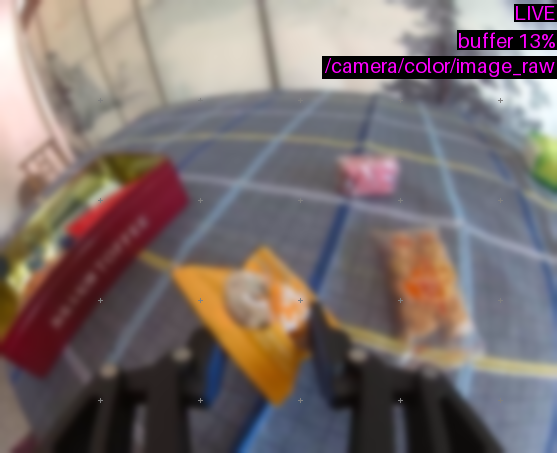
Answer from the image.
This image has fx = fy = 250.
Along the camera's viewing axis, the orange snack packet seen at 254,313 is 0.092 m out.
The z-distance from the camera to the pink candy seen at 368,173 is 0.186 m.
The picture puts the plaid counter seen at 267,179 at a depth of 0.241 m.
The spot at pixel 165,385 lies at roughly 0.057 m from the camera.
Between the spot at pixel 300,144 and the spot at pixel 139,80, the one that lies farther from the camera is the spot at pixel 139,80.
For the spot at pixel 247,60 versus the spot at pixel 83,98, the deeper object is the spot at pixel 83,98.
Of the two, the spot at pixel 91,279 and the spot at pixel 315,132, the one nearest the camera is the spot at pixel 91,279.
